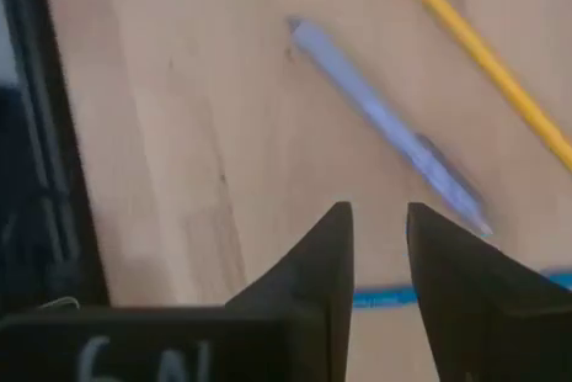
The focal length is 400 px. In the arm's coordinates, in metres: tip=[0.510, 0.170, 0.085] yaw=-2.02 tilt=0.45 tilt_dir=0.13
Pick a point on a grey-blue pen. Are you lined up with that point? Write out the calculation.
Grey-blue pen: pixel (415, 147)
Spot straight below the gripper: (412, 202)
Gap right in the picture ≈ 0.002 m
Gap up in the picture ≈ 0.028 m
Picture right, in the arm's axes = (cos(yaw), sin(yaw)) = (cos(-2.02), sin(-2.02)) = (-0.434, -0.901)
Picture up, in the arm's axes = (-sin(yaw), cos(yaw)) = (0.901, -0.434)
Move = gap right · picture right + gap up · picture up = 0.002 · (-0.434, -0.901) + 0.028 · (0.901, -0.434) = (0.024, -0.014) m
Goal = tip + move = (0.510, 0.170) + (0.024, -0.014) = (0.534, 0.156) m
Distance to move = √(0.024² + (-0.014)²) = 0.028 m
Lined up (within 0.02 m)? 0.028 ≥ 0.02, so no
